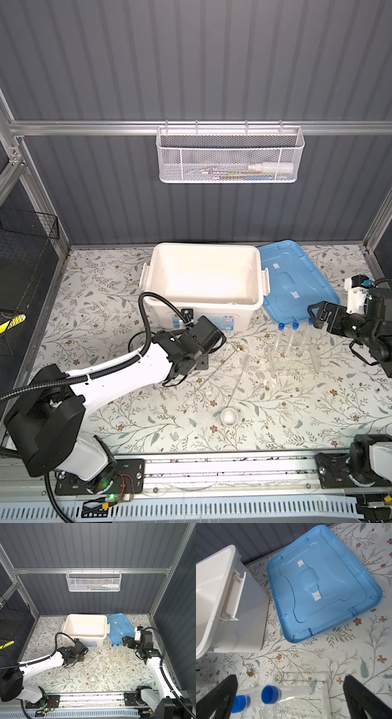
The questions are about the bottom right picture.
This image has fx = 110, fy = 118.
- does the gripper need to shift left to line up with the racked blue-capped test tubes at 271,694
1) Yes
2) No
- 1) Yes
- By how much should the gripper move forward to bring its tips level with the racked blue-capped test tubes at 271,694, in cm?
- 0.7cm
